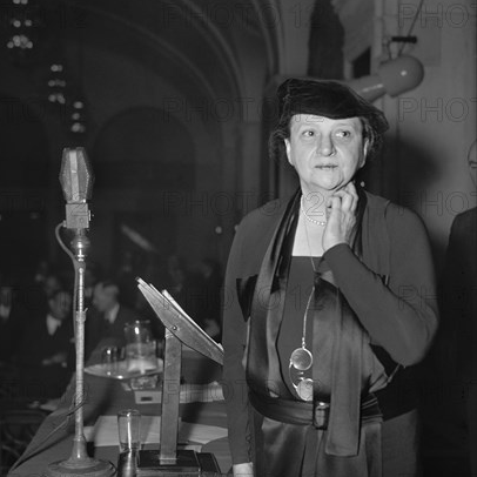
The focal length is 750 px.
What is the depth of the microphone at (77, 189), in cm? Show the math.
Edges: (75, 148), (75, 231)
Actual size across the line of sight ≈ 27.5 cm
Apparent size = 231 - 148 = 83 px
Depth = focal length * actual size / apparent size = 750 * 27.5 / 83 = 248.5 cm
